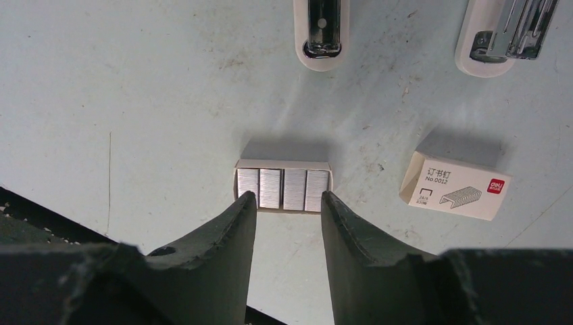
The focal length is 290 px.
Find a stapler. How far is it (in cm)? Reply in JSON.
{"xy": [506, 24], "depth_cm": 12.8}
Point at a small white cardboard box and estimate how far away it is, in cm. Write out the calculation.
Position in the image: (450, 186)
Edge pixels: (405, 176), (502, 198)
Size in pixels = sqrt((502 - 405)^2 + (198 - 176)^2) = 99 px
Real size ≈ 5.6 cm
Distance from the camera = focal length * real size / size in pixels = 290 * 5.6 / 99 = 16.4 cm
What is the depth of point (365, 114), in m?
0.168
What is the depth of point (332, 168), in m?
0.181
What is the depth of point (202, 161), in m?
0.179
